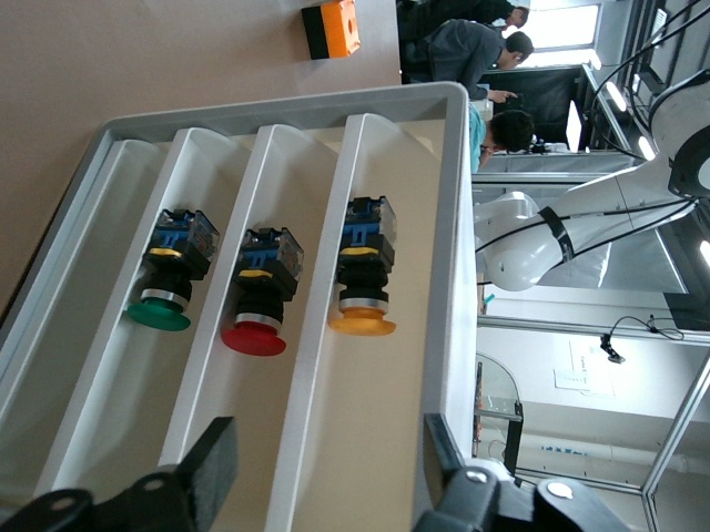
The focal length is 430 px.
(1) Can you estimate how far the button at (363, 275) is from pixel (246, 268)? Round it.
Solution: 3 inches
